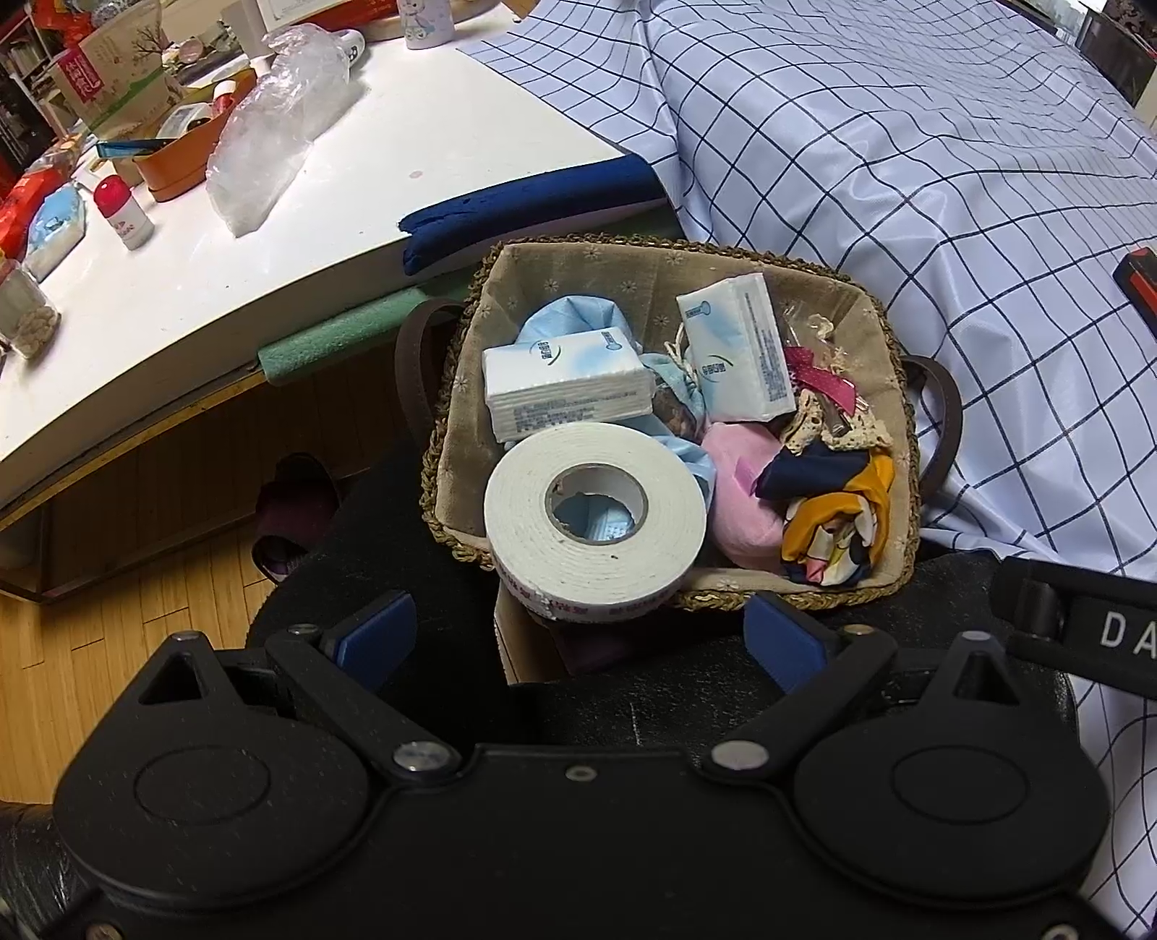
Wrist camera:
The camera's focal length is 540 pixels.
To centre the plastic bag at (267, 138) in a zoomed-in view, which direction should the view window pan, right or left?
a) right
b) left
b
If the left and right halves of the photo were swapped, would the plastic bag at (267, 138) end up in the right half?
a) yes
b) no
a
